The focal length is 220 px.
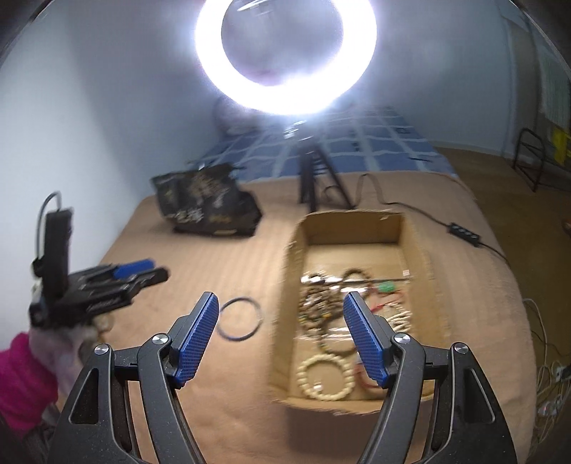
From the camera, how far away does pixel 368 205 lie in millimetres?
418

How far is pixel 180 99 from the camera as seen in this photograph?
776 mm

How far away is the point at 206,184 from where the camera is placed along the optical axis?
384mm

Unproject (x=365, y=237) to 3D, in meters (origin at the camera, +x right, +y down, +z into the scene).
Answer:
(0.136, 0.001, 0.335)

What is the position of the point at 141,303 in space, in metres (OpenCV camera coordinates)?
(-0.269, 0.129, 0.348)

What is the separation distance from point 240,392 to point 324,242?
0.258 meters

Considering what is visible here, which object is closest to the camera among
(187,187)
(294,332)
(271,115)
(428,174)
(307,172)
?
(294,332)

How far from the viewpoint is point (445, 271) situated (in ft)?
0.868

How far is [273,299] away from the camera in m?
0.309

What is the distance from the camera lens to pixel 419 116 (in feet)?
3.831

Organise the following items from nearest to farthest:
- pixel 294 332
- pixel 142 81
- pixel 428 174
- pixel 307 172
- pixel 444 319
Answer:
pixel 444 319 < pixel 294 332 < pixel 307 172 < pixel 428 174 < pixel 142 81

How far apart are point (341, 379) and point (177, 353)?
8.03 inches

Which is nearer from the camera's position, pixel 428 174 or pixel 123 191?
pixel 428 174

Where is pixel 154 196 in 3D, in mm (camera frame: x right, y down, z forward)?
(-441, -141, 666)

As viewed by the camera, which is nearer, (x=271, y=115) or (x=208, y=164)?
(x=208, y=164)

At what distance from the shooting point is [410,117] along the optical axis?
1.199 metres

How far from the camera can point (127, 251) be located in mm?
486

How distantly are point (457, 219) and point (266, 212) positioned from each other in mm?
408

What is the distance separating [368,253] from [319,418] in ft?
0.811

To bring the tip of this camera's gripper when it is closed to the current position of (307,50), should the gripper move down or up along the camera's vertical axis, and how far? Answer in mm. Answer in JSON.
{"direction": "up", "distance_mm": 280}

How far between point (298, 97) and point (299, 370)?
351mm

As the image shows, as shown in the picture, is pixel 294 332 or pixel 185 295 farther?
pixel 185 295

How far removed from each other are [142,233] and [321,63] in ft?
1.922

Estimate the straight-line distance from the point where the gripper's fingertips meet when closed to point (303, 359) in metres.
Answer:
0.147

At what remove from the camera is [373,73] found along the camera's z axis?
1.056 meters

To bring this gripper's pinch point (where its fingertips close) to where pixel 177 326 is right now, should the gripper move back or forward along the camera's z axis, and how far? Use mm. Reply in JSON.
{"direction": "back", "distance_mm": 48}

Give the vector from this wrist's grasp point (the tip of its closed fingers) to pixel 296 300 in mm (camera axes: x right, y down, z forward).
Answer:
(18, 46, 147)
